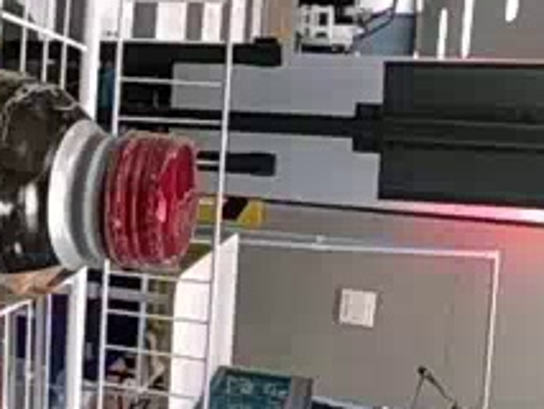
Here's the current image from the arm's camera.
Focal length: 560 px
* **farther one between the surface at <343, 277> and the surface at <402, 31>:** the surface at <402, 31>
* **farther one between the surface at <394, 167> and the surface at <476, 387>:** the surface at <476, 387>
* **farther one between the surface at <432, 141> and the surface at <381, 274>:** the surface at <381, 274>
